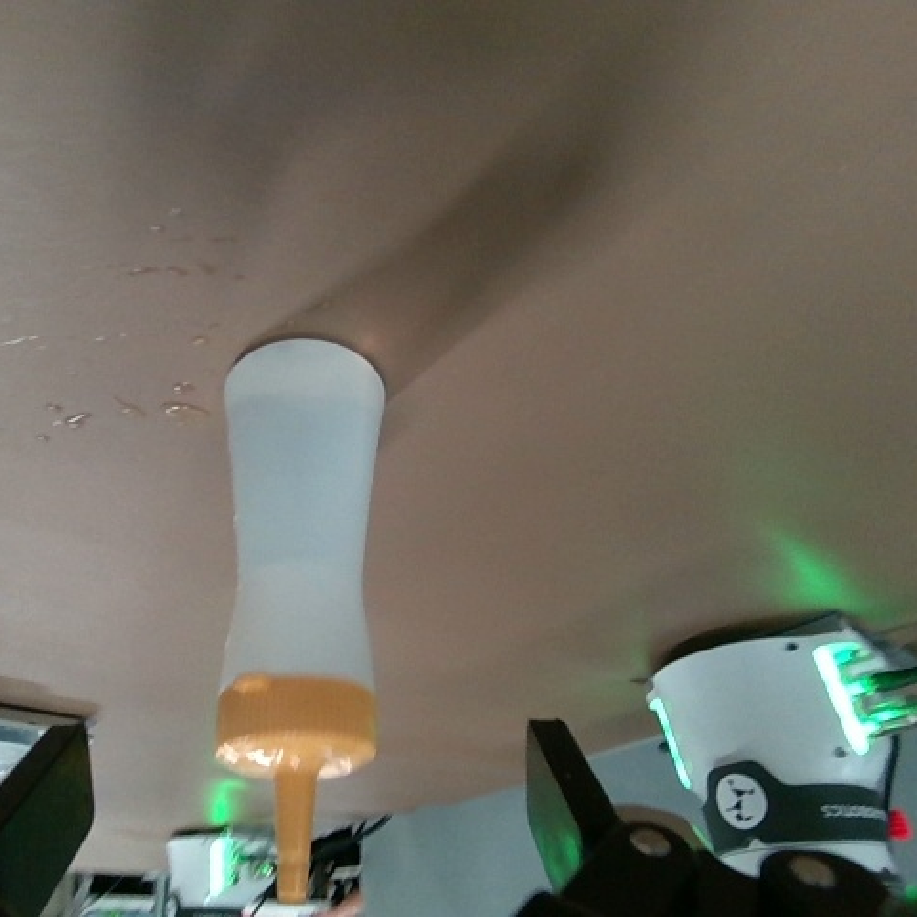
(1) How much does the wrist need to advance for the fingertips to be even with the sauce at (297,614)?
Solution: 7.8 cm
